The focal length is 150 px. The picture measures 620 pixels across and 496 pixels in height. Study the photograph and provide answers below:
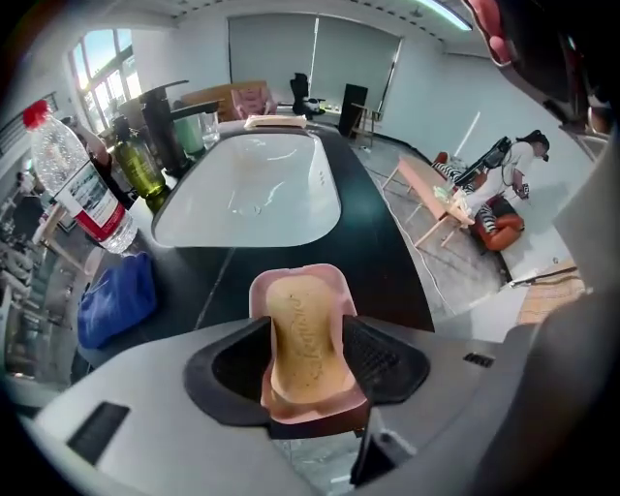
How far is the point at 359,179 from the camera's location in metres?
0.281

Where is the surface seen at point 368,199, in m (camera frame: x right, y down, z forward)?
(0.107, -0.086, 0.247)

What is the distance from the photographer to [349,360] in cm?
8.0

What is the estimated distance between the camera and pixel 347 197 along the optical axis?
242 millimetres

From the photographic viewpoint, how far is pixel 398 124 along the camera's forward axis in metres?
3.067

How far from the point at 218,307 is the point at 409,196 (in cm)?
244.6

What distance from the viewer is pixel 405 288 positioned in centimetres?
16.2

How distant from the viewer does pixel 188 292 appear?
0.413 ft

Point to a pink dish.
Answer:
[329, 278]

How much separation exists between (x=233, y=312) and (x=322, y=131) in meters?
0.594

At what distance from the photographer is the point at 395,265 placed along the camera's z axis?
0.177 meters

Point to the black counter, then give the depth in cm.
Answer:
(388,262), 17.9 cm

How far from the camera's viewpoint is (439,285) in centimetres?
111.5

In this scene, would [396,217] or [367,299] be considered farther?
[396,217]

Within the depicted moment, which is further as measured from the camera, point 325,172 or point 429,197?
point 429,197

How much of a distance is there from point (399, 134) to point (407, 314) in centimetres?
523.5

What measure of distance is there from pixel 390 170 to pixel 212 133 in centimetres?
277.7

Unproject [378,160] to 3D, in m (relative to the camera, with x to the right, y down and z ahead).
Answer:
(1.314, -1.649, 2.416)
